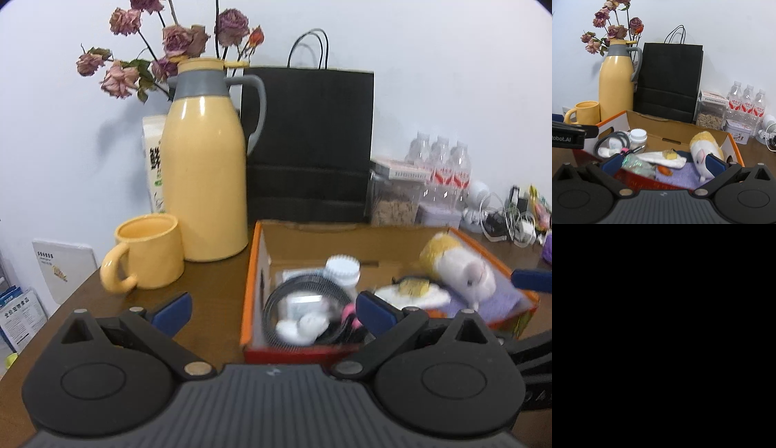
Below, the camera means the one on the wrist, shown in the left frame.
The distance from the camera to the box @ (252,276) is 23 cm.
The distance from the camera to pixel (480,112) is 47 cm.
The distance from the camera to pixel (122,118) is 55 cm.
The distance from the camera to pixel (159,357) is 6 cm.
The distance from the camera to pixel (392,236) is 36 cm.
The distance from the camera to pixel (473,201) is 51 cm.
